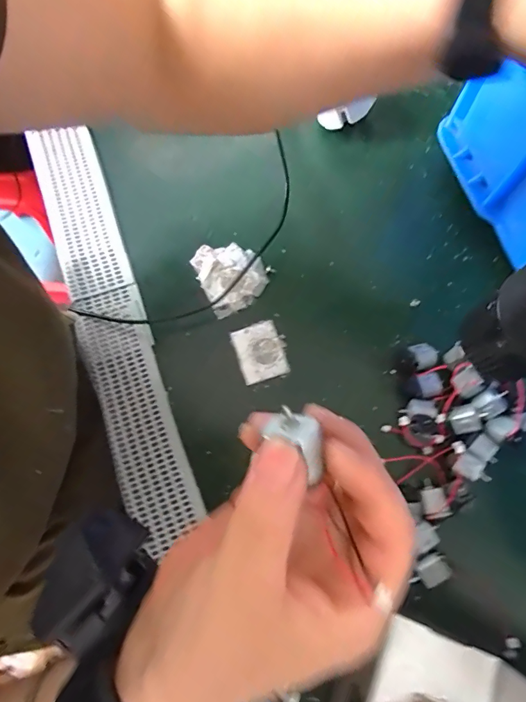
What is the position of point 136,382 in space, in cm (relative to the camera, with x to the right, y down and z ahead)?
(-10.1, 2.5, 33.8)

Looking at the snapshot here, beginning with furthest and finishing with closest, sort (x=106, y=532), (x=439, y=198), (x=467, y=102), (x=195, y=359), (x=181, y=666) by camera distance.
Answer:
(x=195, y=359)
(x=439, y=198)
(x=467, y=102)
(x=106, y=532)
(x=181, y=666)

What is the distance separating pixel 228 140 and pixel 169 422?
0.359 metres

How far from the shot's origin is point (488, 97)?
12.55 inches

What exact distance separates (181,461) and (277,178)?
1.163ft

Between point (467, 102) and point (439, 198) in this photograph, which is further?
point (439, 198)

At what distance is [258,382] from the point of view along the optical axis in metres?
0.338

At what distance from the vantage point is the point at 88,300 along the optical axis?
1.168ft

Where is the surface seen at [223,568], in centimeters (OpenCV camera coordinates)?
(-1.2, 6.8, 13.2)

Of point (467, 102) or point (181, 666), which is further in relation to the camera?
point (467, 102)

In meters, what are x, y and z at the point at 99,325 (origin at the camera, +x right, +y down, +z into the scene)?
(-0.134, -0.021, 0.349)

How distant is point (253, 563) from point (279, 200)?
0.464 meters

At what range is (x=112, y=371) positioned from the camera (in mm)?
339

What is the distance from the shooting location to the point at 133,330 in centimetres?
34.9

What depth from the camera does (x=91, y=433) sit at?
1.213 ft

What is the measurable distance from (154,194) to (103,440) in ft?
1.139

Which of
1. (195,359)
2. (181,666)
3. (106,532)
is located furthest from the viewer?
(195,359)

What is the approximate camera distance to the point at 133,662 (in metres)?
0.156

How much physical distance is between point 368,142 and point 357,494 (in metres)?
0.368

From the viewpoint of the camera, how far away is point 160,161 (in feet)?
1.789

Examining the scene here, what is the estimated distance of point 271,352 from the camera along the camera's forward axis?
344 millimetres

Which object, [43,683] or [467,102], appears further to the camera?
[467,102]

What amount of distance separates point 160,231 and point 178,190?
6.0cm
